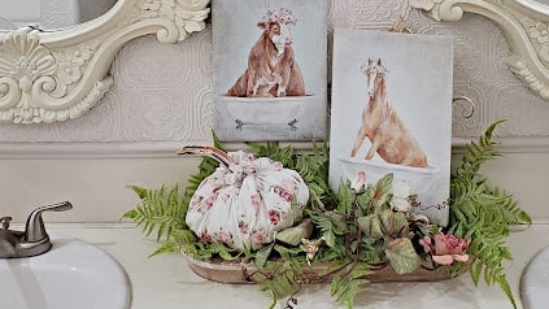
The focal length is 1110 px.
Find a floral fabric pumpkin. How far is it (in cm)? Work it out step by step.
Location: (244, 200)
Endpoints: (190, 204), (309, 195)
Span in the image = √((309 − 190)² + (204 − 195)²) = 119 px
Physical span ≈ 19.6 cm
Depth = focal length × physical span ÷ span in the image = 1110 × 19.6 ÷ 119 = 182.8 cm
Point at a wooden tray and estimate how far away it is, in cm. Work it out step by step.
Location: (247, 273)
Endpoints: (190, 268), (449, 278)
Span in the image = √((449 − 190)² + (278 − 268)²) = 259 px
Physical span ≈ 42.4 cm
Depth = focal length × physical span ÷ span in the image = 1110 × 42.4 ÷ 259 = 181.7 cm
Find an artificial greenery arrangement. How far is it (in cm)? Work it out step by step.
Location: (353, 227)
Endpoints: (123, 216), (528, 223)
Span in the image = √((528 − 123)² + (223 − 216)²) = 405 px
Physical span ≈ 66.3 cm
Depth = focal length × physical span ÷ span in the image = 1110 × 66.3 ÷ 405 = 181.7 cm
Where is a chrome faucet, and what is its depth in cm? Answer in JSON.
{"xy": [4, 235], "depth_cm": 189.8}
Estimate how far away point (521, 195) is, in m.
2.034
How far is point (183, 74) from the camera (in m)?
1.997
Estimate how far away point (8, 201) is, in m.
2.033
